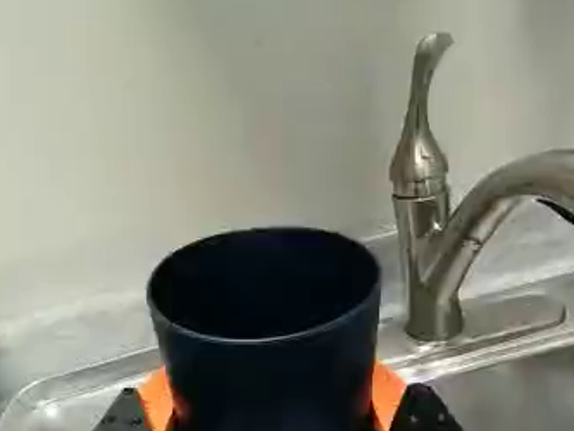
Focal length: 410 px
What's the distance to point x=145, y=157 from the camera position?

43.2 centimeters

I'm wondering how far point x=114, y=274 is from point x=159, y=219.

8.6 centimeters

Pick the nearer of point x=554, y=406 and point x=114, y=274.

point x=554, y=406

Which is at less depth: point x=42, y=14 or point x=561, y=245?

point x=42, y=14

How far into the scene is point x=159, y=219, counting from the camera?

45.1 centimeters

Let me know the depth of point x=414, y=47.

43.6 centimeters

